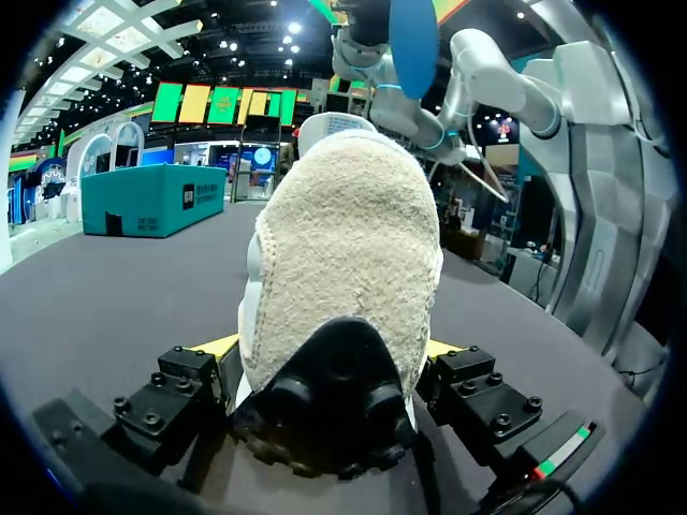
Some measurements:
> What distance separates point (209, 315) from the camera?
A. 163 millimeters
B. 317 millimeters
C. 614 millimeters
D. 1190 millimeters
A
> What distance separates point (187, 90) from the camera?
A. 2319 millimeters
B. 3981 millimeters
B
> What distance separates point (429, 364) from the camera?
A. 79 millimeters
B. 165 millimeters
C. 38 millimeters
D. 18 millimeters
A
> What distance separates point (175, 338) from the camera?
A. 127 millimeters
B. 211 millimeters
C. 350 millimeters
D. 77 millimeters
A
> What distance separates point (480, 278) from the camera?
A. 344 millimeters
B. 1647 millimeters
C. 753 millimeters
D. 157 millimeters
A
